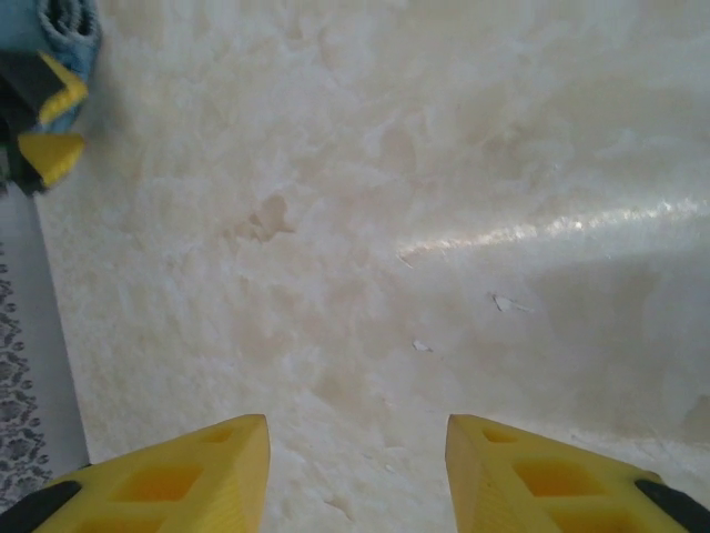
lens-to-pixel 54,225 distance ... 57.6 cm
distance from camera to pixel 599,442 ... 17.2 cm
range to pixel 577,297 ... 16.9 cm
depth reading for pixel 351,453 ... 26.7 cm
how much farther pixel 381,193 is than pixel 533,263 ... 4.4 cm
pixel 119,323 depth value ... 48.1 cm
